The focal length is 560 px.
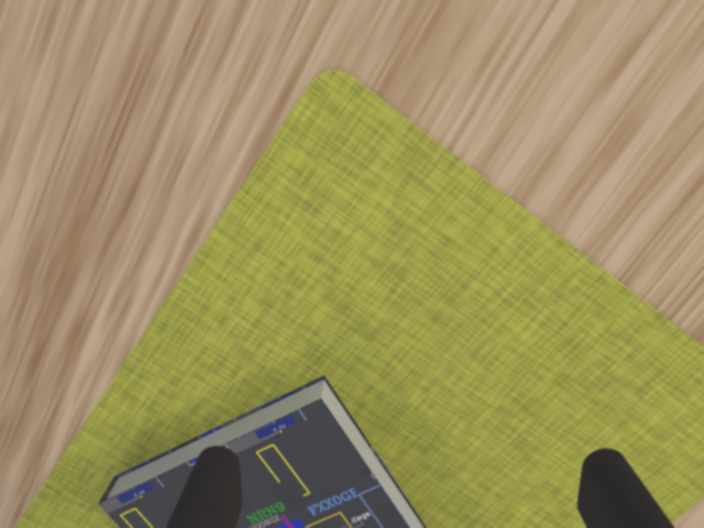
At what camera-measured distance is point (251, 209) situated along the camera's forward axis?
26.6 centimetres

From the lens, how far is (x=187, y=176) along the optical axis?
262mm

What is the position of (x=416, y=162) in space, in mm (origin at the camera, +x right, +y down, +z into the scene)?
(30, -47, 256)

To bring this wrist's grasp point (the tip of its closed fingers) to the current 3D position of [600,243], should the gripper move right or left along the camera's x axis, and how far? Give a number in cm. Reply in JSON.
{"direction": "right", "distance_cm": 10.8}

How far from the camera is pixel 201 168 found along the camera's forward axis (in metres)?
0.26

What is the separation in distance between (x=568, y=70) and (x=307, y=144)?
11.9 cm

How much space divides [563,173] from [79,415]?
0.29 meters

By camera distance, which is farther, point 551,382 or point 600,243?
point 551,382

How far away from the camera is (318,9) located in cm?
23.5

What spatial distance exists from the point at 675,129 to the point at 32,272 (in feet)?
1.04

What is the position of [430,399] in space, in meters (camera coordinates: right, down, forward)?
(0.043, 0.074, 0.303)

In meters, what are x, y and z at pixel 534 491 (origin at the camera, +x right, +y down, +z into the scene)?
(0.106, 0.132, 0.324)

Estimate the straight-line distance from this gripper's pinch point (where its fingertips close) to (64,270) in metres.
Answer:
0.23

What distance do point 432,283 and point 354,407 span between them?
0.08 metres

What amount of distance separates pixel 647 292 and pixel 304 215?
17.5cm

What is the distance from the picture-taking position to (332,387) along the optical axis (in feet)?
0.99

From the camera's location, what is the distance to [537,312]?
0.28 meters

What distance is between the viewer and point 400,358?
0.29 m

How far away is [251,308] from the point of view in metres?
0.28

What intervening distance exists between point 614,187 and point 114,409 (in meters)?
0.28

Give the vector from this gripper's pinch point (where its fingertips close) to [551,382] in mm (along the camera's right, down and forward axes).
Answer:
(94, 14, 173)

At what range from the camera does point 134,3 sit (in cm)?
23.6

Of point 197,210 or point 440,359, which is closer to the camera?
point 197,210

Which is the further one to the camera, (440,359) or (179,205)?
(440,359)
